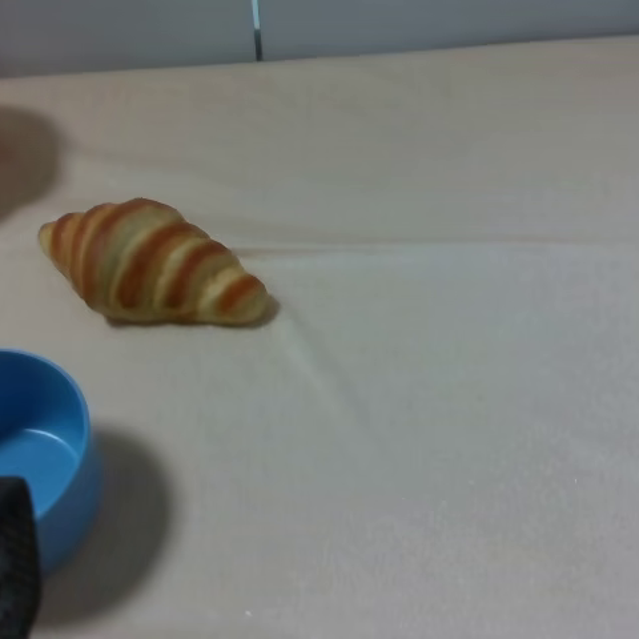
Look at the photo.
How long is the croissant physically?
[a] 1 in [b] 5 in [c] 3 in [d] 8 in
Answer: b
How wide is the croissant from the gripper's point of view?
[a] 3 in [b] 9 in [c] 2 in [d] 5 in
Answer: a
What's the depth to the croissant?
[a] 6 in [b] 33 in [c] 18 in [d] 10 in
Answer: c
